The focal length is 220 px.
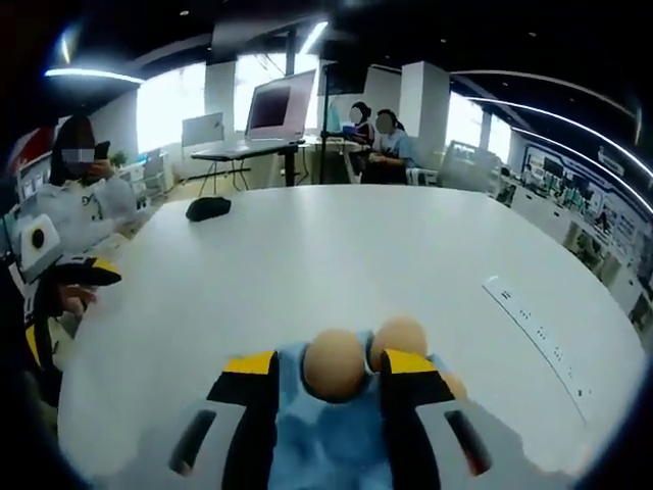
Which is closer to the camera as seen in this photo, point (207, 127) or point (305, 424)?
point (305, 424)

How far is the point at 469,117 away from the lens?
3.79 m

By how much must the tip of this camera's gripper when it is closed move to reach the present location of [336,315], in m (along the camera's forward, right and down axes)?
(0.077, -0.005, 0.007)

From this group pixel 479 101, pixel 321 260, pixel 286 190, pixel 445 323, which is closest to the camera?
pixel 445 323

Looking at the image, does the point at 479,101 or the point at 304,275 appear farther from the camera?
the point at 479,101

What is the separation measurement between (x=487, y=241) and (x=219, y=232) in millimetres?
515

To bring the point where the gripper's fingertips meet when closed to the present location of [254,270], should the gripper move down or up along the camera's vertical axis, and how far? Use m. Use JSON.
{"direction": "up", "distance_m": 0.034}

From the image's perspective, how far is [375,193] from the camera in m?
0.54

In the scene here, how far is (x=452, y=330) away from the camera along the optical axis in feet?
0.61

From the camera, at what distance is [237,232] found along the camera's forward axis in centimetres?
33.1

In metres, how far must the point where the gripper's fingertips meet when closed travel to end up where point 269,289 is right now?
0.13

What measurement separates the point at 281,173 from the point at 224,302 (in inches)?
77.25

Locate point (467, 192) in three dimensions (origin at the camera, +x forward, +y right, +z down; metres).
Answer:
(0.696, 0.542, -0.237)

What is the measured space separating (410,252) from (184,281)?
1.046 feet

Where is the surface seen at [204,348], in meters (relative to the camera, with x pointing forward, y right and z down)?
(0.157, -0.113, 0.087)

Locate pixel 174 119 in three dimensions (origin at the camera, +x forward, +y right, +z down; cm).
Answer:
(285.4, -309.7, -266.3)

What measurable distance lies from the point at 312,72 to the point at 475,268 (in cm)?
67.1

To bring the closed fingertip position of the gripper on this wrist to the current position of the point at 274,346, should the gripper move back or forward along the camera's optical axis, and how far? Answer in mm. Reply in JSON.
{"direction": "forward", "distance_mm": 44}

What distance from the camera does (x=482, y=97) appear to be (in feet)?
10.68

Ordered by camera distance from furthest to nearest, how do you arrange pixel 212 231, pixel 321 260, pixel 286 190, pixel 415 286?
pixel 286 190, pixel 212 231, pixel 321 260, pixel 415 286

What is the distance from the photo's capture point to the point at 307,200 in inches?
18.19

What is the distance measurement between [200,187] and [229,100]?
6.039ft

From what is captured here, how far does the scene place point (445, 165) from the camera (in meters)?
1.54

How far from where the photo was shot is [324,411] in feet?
0.31

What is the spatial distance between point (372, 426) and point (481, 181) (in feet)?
6.18

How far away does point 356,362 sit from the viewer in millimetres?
113
